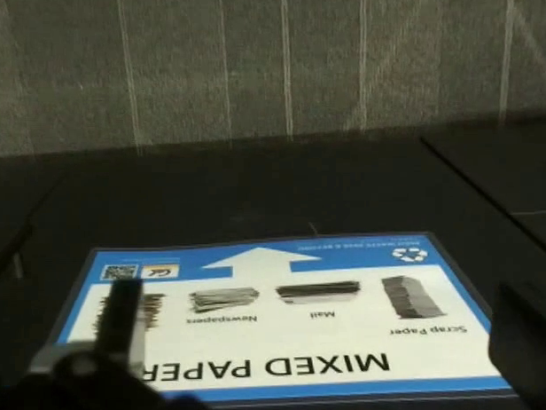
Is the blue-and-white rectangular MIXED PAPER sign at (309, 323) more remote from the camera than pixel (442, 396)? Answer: yes
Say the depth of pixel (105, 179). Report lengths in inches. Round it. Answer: Its depth is about 31 inches.
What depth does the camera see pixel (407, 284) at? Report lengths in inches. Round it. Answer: Close to 19 inches.
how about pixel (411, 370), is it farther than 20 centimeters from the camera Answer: yes
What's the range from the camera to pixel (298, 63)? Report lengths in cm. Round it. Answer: Depth: 96 centimeters.
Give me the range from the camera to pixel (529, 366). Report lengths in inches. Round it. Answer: Somewhere near 6 inches.
